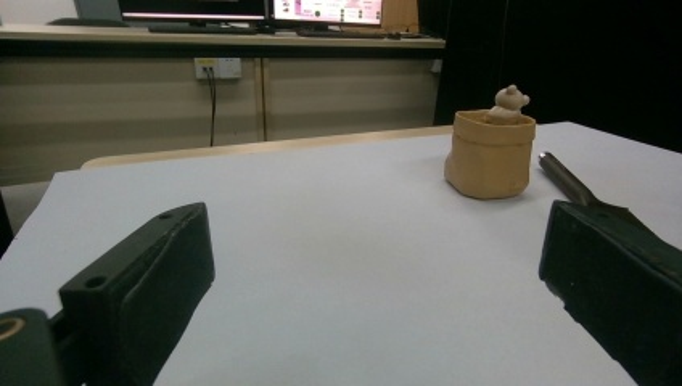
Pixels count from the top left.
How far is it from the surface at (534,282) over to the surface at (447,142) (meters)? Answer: 0.302 m.
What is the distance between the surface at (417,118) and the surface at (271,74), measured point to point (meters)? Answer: 0.770 m.
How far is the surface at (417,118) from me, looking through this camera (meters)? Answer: 1.785 m.
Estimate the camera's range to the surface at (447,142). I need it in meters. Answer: 0.510 m.
